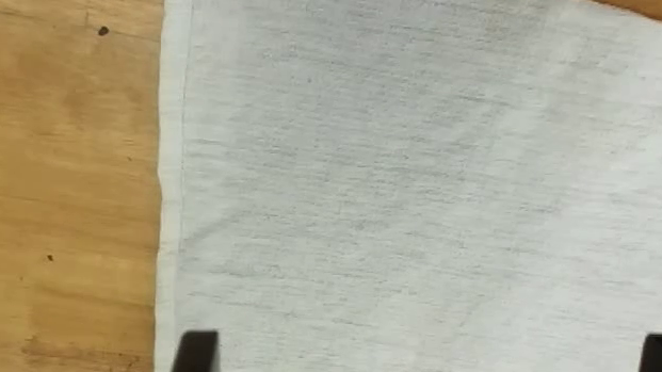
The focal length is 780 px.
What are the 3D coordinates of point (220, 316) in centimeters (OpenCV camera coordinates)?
(-8.2, 9.6, 56.5)

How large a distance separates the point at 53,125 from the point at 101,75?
48 mm

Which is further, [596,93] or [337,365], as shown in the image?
[337,365]

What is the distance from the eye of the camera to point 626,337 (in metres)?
0.593

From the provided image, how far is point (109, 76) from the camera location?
1.592ft

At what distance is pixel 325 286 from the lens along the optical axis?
55.8 cm

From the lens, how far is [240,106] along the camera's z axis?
1.633 feet

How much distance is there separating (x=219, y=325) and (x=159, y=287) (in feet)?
0.174

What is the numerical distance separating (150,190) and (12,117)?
0.324 feet

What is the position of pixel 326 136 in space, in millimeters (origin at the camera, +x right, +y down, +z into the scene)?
(-3, -31, 508)

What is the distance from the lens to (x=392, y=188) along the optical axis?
0.526 meters

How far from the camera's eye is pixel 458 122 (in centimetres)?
50.7

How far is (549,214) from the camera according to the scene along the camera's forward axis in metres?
0.542

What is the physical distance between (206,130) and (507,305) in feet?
0.828

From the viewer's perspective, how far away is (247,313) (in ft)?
1.857

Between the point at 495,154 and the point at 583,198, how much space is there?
7.2cm

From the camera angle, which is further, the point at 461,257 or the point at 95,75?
the point at 461,257

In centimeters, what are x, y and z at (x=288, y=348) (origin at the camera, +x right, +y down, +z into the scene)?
(-3.2, 12.2, 58.0)

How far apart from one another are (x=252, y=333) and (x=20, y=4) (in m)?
0.273

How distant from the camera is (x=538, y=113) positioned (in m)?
0.508
